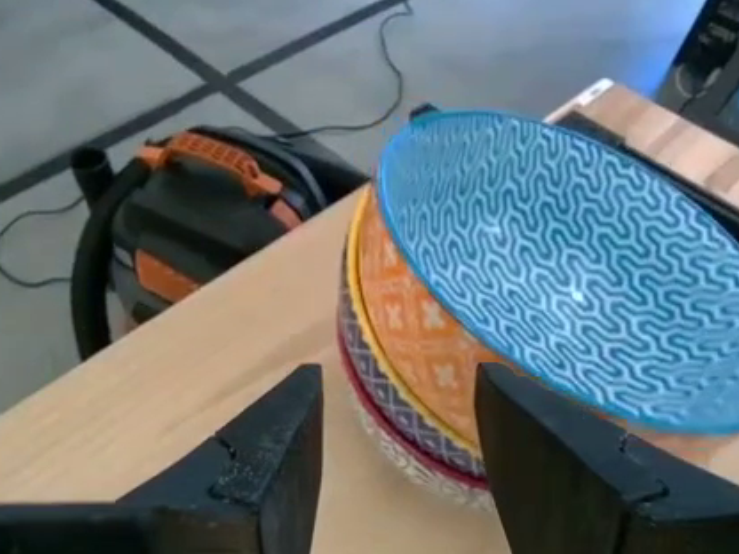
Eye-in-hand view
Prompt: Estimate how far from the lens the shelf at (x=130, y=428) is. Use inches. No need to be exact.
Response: Approximately 9 inches.

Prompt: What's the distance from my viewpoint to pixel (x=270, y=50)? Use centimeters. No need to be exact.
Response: 211 centimeters.

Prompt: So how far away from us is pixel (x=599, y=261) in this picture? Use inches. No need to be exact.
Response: Depth: 8 inches.

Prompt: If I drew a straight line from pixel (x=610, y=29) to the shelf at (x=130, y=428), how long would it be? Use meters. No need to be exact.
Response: Approximately 2.70 meters.

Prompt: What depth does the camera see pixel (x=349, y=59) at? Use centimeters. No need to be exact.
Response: Estimated at 213 centimeters.

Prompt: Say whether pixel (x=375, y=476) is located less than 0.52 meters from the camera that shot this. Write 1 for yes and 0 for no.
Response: 1

